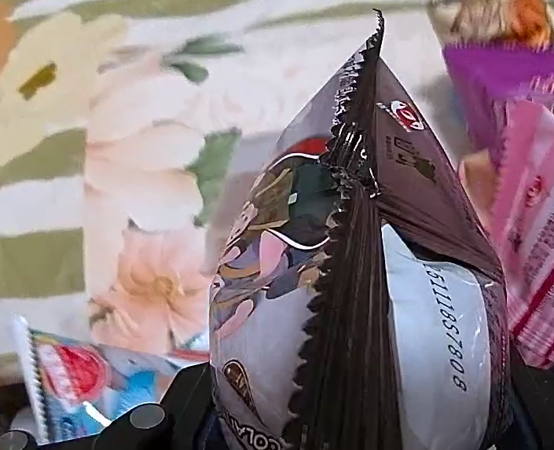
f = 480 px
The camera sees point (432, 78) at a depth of 12.9 in.
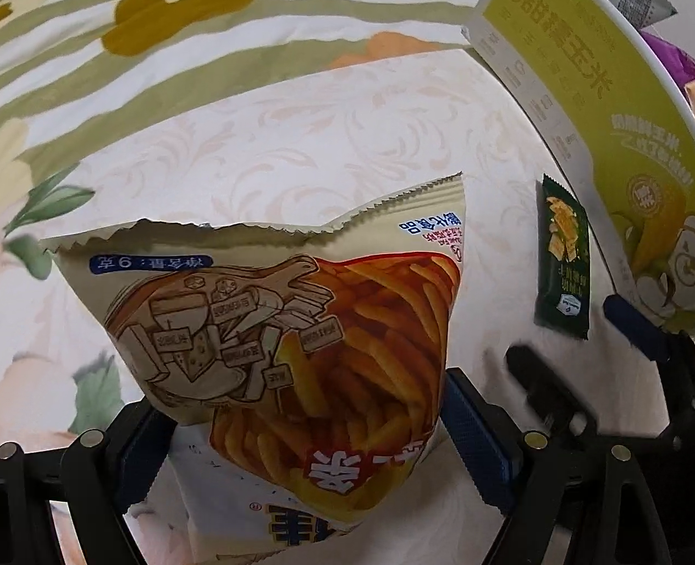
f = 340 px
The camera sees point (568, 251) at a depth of 7.2 in.
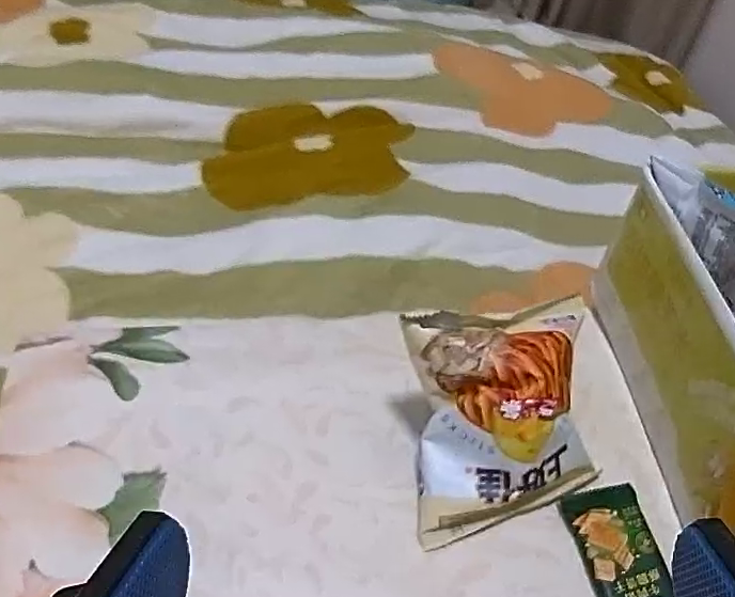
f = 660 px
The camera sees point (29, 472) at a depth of 12.7 in.
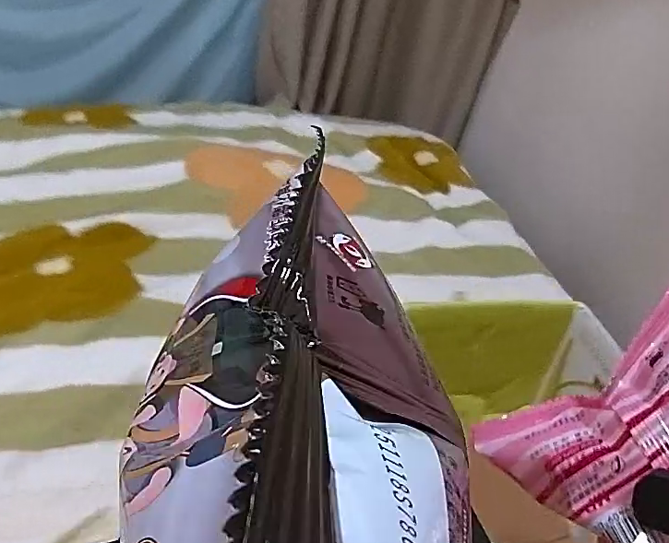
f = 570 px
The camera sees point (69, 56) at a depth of 49.1 in.
